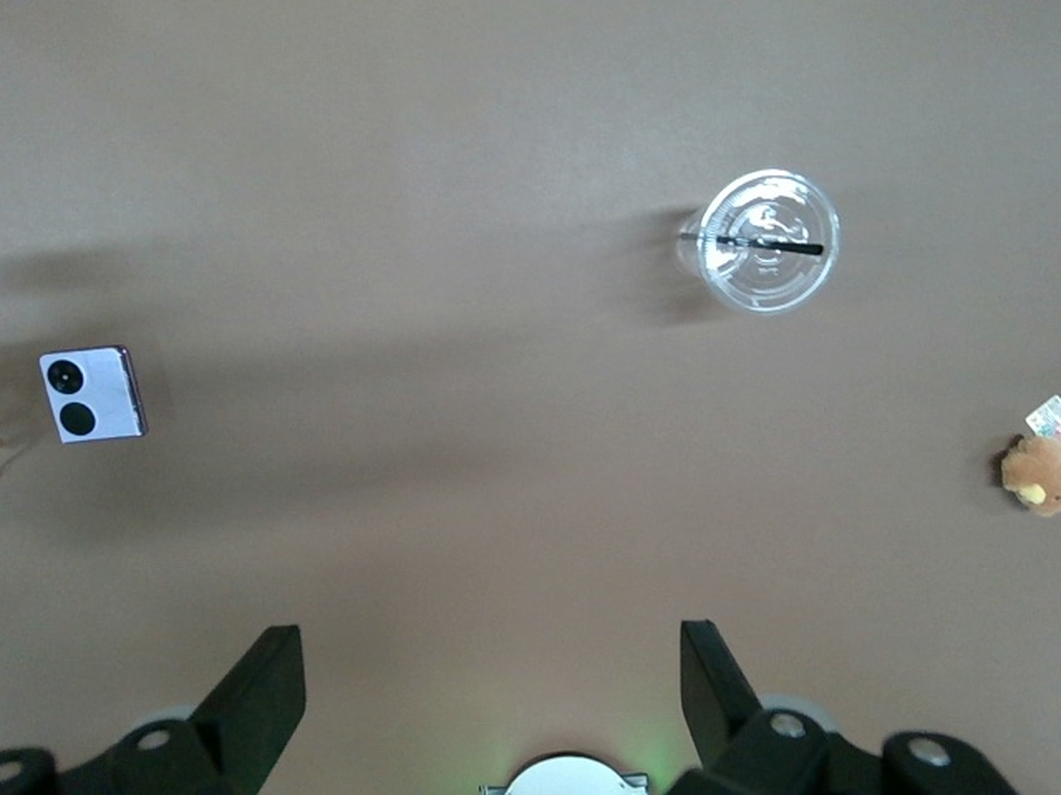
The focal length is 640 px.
Width of the phone at 93,395 please. 3.1 inches
How far does the camera sit from the phone at 93,395? 22.7 inches
